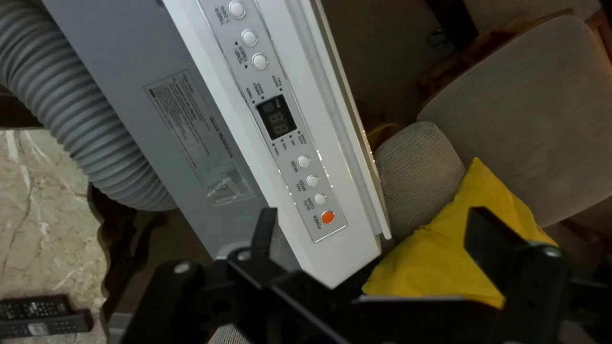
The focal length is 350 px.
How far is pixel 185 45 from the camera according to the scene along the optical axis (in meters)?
0.33

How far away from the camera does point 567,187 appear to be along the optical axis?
93.6 centimetres

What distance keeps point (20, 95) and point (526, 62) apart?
38.11 inches

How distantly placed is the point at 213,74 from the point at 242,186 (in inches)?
5.13

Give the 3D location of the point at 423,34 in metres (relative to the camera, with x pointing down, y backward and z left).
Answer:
(-0.436, -1.090, -0.360)

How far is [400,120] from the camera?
1.18 m

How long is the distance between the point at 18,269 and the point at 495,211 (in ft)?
3.26

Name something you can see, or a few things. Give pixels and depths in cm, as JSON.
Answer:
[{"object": "corrugated grey hose", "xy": [95, 120], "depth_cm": 52.2}, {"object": "dark square display", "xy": [276, 116], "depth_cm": 35.7}, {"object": "flat silver-grey control strip", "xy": [291, 148], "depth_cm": 37.3}, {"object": "crumpled yellow cloth pillow", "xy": [430, 263], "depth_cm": 76.5}, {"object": "round orange power button", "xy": [327, 217], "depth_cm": 41.1}]

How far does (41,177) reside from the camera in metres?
0.62

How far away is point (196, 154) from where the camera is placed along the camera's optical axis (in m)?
0.39

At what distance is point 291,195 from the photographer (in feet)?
1.29

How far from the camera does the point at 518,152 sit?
882 millimetres

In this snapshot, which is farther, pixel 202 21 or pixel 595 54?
pixel 595 54

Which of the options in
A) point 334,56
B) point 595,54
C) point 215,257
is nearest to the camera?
point 334,56

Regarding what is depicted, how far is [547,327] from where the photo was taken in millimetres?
75

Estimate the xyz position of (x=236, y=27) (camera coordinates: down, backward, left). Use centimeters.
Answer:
(-13.3, -31.8, 6.4)

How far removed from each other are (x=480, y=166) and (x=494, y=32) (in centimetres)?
47.0

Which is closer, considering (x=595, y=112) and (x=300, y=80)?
(x=300, y=80)
